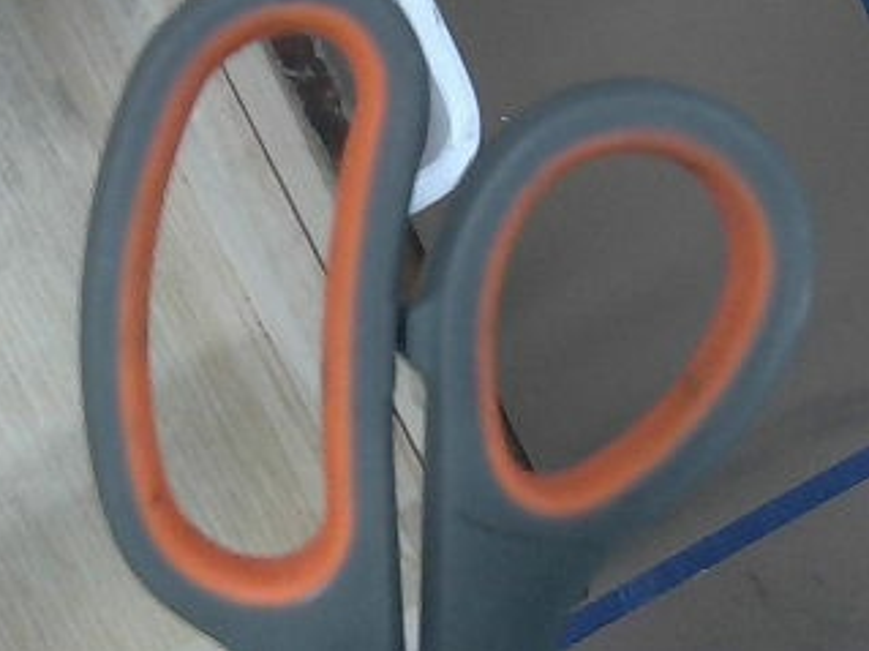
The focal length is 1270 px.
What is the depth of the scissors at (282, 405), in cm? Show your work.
Physical span ~ 6.4 cm
Edges: (86, 307), (597, 563)
Span in the image = sqrt((597 - 86)**2 + (563 - 307)**2) = 572 px
Distance = focal length * physical span / span in the image = 1270 * 6.4 / 572 = 14.2 cm
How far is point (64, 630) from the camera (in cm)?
27.8
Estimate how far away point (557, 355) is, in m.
0.41
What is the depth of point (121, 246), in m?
0.14
